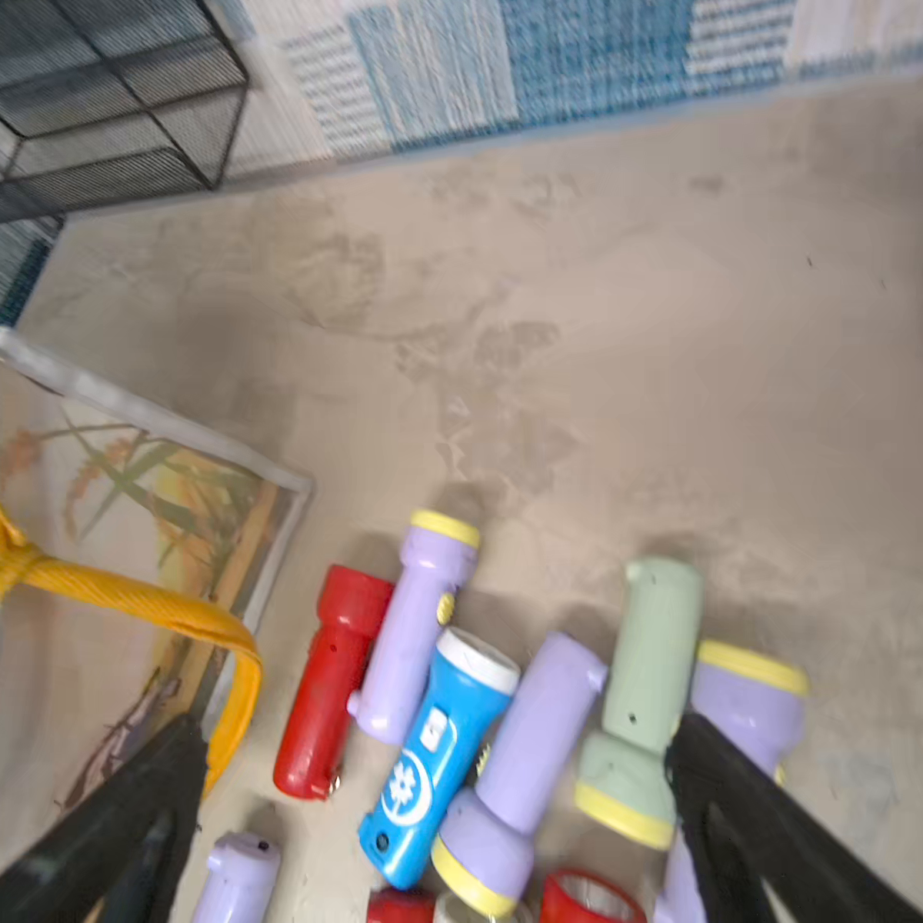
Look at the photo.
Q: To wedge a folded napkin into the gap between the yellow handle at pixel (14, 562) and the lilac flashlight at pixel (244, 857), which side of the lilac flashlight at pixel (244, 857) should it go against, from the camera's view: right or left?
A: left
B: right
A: A
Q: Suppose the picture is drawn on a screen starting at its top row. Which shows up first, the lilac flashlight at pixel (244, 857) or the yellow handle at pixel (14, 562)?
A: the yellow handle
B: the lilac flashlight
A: A
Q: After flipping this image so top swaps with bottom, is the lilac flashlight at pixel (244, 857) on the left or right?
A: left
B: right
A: A
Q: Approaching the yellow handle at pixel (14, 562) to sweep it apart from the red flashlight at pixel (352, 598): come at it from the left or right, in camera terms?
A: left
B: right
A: B
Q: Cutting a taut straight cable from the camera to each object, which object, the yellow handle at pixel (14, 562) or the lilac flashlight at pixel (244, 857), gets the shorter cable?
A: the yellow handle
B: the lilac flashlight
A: A
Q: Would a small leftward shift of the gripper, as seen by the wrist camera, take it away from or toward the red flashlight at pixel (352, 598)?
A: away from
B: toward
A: B
